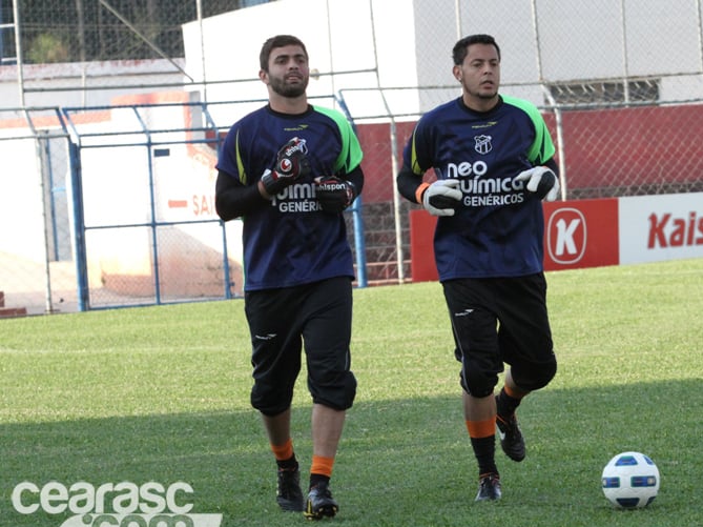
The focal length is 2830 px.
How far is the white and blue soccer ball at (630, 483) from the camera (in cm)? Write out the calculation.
Edges: (600, 480), (660, 480)
True size ≈ 24.0 cm
Size in pixels = 660 − 600 = 60 px
Depth = focal length × true size ÷ size in pixels = 2830 × 24.0 ÷ 60 = 1132.0 cm
